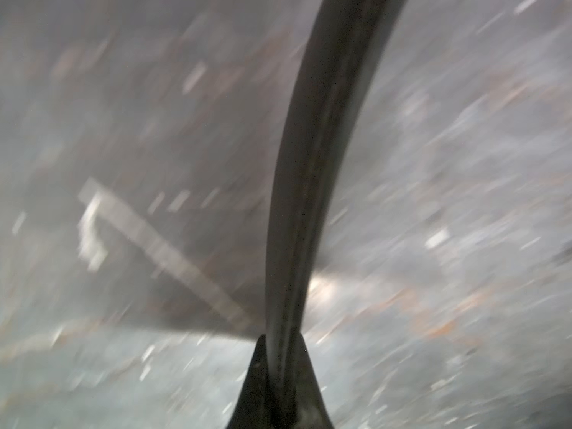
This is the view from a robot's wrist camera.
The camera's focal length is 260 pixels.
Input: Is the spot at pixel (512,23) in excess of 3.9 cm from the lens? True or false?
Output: true
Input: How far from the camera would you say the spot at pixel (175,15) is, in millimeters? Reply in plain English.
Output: The spot at pixel (175,15) lies at roughly 65 mm from the camera.
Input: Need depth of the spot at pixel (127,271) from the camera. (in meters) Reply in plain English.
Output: The spot at pixel (127,271) is at a depth of 0.086 m.
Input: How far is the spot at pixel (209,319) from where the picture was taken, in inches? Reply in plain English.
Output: Seen from the camera, the spot at pixel (209,319) lies at a depth of 3.7 in.
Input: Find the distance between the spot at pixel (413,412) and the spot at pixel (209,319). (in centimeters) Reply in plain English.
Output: The actual distance between the spot at pixel (413,412) and the spot at pixel (209,319) is close to 9.9 cm.
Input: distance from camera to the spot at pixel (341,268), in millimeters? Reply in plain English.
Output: In camera coordinates, the spot at pixel (341,268) has a depth of 92 mm.
